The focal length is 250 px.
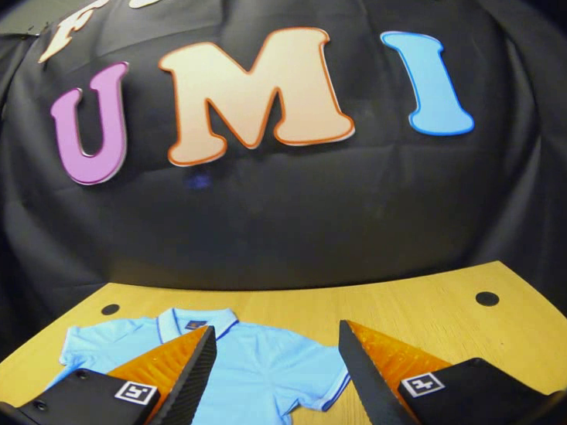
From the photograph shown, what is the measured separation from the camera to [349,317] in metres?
0.38

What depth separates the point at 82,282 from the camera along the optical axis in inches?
21.06

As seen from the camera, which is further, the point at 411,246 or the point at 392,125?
the point at 411,246

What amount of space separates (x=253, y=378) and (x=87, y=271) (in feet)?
1.99

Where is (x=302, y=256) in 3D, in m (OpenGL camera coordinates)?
(0.040, -0.100, -0.494)

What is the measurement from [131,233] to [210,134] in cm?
31.8

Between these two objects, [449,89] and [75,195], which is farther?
[75,195]

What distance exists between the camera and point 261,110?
42.5 centimetres

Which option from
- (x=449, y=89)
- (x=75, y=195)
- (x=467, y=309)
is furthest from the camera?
(x=75, y=195)

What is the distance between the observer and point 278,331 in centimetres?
37.3

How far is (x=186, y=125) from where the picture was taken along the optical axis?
1.410 ft

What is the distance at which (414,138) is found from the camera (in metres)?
0.42

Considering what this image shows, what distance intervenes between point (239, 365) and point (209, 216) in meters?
0.32

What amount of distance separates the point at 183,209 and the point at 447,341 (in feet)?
1.81

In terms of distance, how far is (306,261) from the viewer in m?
0.50

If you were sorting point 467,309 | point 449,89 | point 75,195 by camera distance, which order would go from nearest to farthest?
point 467,309
point 449,89
point 75,195

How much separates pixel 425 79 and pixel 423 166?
22.4cm

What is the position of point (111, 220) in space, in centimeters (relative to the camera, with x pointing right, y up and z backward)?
(-41.4, -1.9, -49.1)

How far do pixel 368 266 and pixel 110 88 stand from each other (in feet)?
2.41

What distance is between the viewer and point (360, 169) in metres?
0.44

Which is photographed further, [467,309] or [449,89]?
[449,89]

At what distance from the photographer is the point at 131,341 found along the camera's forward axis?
1.098 ft

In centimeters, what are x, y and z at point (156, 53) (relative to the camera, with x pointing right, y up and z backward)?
(-27.9, 40.9, -38.8)
